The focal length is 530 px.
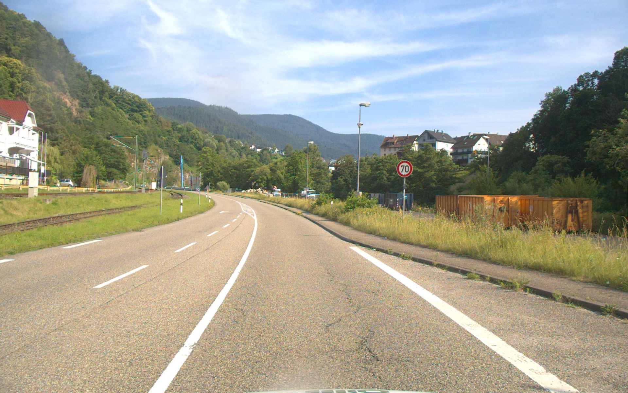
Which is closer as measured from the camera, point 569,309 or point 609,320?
point 609,320

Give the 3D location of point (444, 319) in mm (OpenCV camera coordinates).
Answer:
(1643, 1577, 6934)

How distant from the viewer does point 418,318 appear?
7001 millimetres

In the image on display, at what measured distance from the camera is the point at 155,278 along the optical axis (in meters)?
10.6

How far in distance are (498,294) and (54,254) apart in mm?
12252

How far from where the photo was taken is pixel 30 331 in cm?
634

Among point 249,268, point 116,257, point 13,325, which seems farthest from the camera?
point 116,257

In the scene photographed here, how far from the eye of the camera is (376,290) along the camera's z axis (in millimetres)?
9096

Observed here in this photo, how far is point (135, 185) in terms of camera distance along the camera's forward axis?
71.9 meters

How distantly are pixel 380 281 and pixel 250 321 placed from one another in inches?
151

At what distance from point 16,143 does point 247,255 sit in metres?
68.6

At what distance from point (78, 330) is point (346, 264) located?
747 centimetres

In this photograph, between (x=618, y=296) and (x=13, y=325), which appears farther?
(x=618, y=296)

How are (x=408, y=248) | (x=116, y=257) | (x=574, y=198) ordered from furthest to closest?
(x=574, y=198)
(x=408, y=248)
(x=116, y=257)

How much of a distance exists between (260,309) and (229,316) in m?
0.64

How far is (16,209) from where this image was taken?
2931 centimetres

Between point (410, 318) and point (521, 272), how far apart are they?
4.81 meters

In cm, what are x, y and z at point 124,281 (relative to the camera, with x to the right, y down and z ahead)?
(-376, 162, 1022)

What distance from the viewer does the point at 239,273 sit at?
1129 cm

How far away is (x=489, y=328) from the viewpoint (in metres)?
6.45

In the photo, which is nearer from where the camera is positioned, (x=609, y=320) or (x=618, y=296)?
(x=609, y=320)

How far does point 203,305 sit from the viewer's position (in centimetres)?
793

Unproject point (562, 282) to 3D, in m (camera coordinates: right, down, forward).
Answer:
(4.38, 1.53, 9.53)
